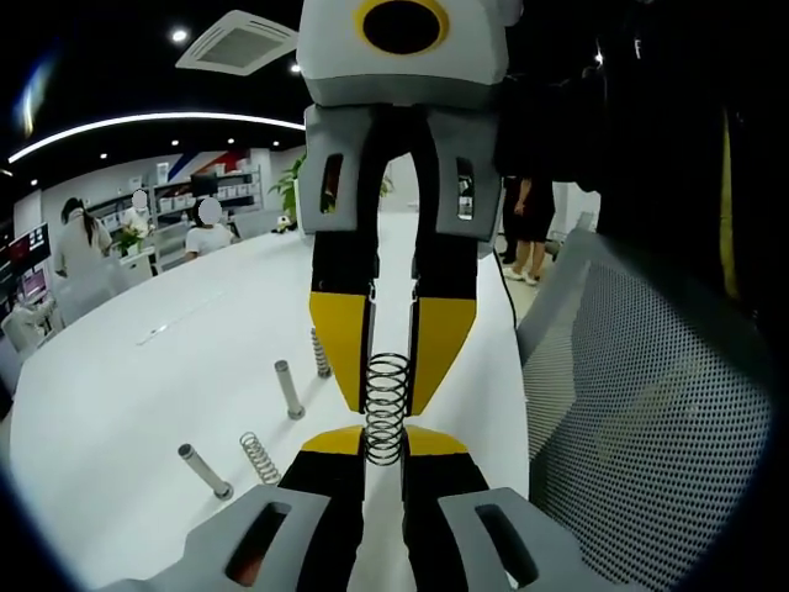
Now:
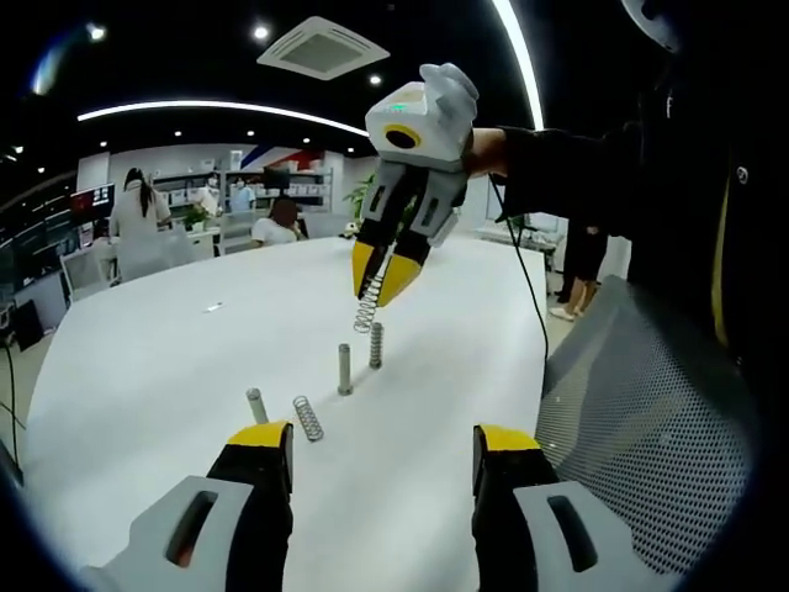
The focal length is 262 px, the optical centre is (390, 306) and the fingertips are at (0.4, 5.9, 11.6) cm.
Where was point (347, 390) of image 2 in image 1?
[298, 412]
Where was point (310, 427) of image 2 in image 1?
[263, 468]
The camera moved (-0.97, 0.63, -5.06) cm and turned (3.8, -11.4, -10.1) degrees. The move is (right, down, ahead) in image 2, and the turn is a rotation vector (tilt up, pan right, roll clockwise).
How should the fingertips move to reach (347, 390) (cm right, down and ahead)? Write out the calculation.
Match in image 1: (298, 412)
Lens distortion: too large to triangulate
Depth by eye ≈ 26.9 cm
Right of the camera ≈ -4.6 cm
Down from the camera ≈ 9.0 cm
Offset = (right, down, depth) - fingertips = (-4.6, 9.0, 26.9) - (0.4, 5.9, 11.6) = (-5.0, 3.1, 15.3) cm
Between the fingers? no
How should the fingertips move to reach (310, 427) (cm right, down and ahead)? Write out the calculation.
Match in image 1: (263, 468)
Lens distortion: too large to triangulate
Depth by eye ≈ 21.5 cm
Right of the camera ≈ -7.4 cm
Down from the camera ≈ 11.1 cm
Offset = (right, down, depth) - fingertips = (-7.4, 11.1, 21.5) - (0.4, 5.9, 11.6) = (-7.8, 5.2, 9.9) cm
Between the fingers? no
